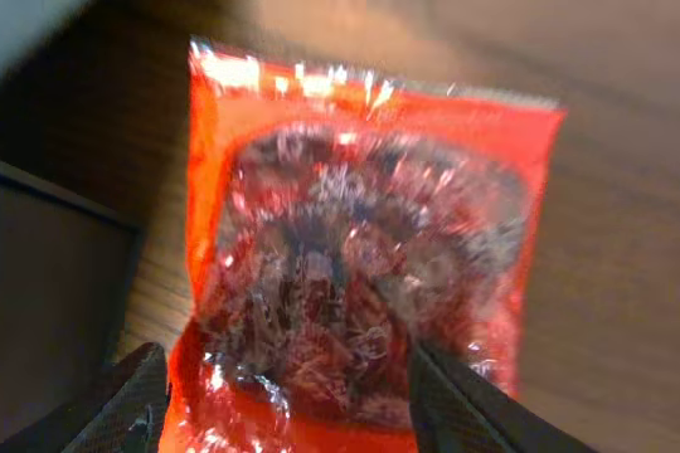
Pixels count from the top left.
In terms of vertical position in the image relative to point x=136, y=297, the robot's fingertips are further down.
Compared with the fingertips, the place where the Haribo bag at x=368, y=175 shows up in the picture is higher.
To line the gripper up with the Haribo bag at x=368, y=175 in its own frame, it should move 0.9 in to the right and 1.5 in up.
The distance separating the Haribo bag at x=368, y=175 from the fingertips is 2.2 in.
